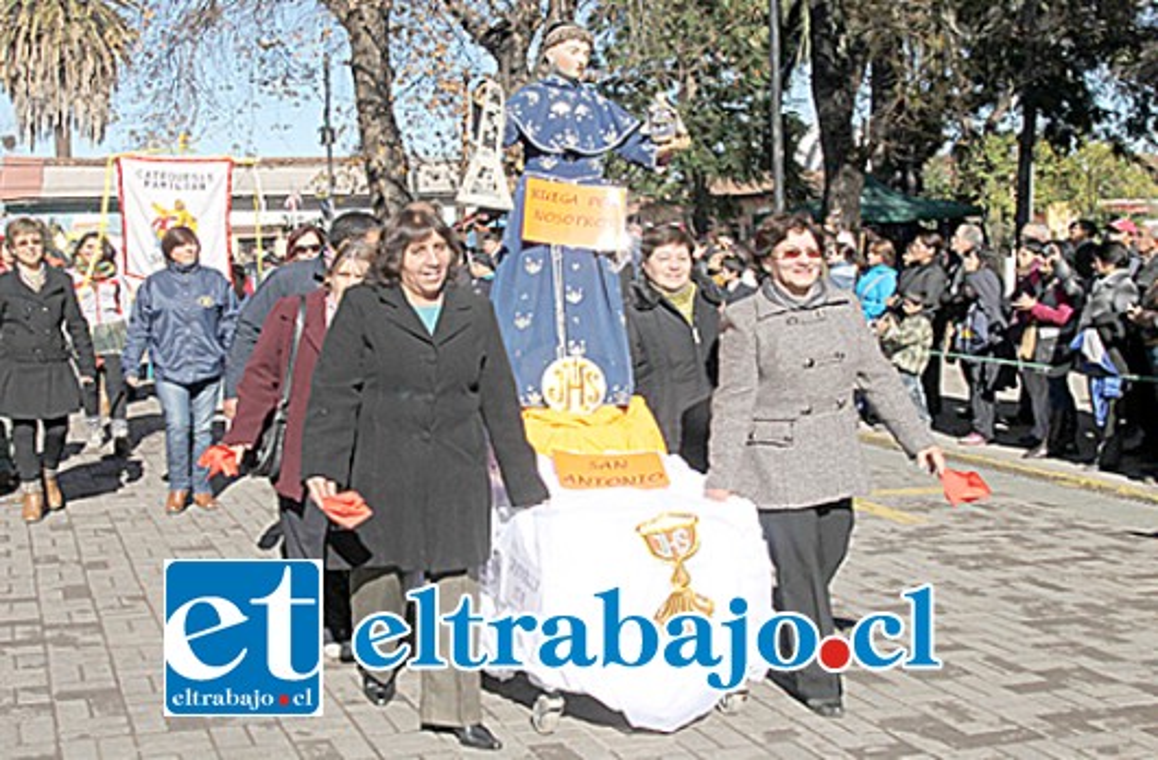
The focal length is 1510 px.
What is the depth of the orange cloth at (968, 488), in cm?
585.9
